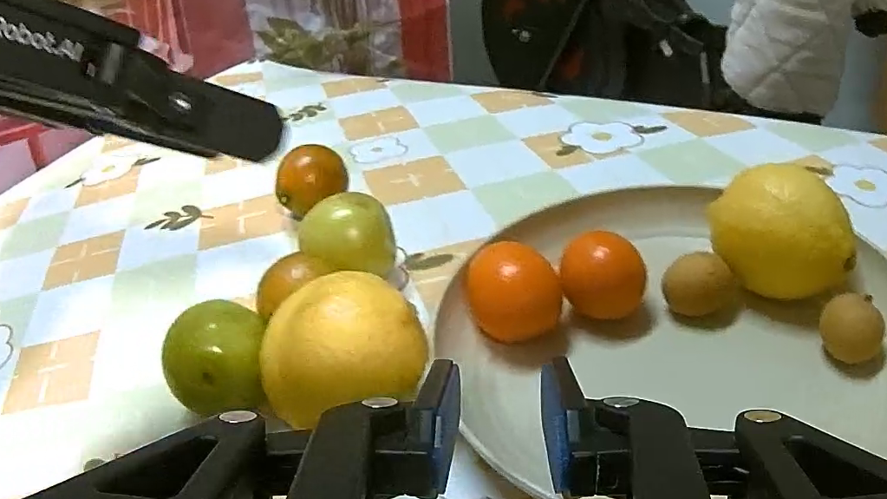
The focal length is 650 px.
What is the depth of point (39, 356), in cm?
26.8
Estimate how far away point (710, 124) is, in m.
0.445
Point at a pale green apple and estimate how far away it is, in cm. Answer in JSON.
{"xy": [348, 233], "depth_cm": 28.0}
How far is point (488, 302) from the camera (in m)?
0.243
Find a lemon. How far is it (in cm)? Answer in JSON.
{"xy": [782, 232], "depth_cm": 23.7}
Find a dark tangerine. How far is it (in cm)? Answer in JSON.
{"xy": [309, 177], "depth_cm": 34.5}
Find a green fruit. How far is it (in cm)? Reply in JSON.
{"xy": [212, 355], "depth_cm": 21.5}
